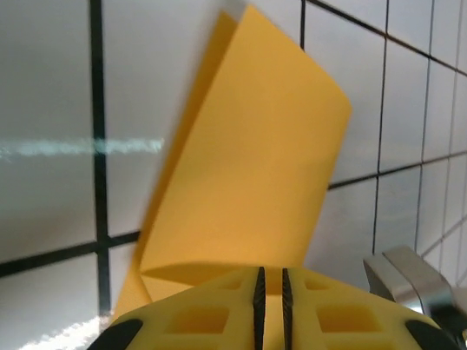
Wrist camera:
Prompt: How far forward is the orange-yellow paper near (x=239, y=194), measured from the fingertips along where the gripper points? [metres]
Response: 0.056

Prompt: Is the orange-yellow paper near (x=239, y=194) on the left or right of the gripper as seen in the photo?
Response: left

